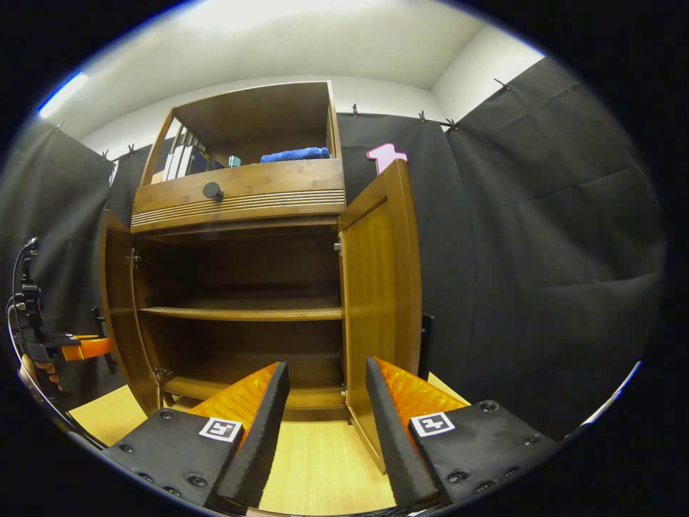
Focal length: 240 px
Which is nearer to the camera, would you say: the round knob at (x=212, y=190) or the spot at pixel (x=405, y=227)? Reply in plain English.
I'd say the spot at pixel (x=405, y=227).

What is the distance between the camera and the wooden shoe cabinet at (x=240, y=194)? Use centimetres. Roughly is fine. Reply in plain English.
Somewhere near 47 cm.

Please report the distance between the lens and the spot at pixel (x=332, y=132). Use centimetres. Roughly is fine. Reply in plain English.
It's 57 cm away.

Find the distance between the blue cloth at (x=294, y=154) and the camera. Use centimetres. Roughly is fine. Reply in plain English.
It's 54 cm away.

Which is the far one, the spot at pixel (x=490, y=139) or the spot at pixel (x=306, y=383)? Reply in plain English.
The spot at pixel (x=490, y=139) is further.

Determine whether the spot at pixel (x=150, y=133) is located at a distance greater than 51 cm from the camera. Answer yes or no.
yes

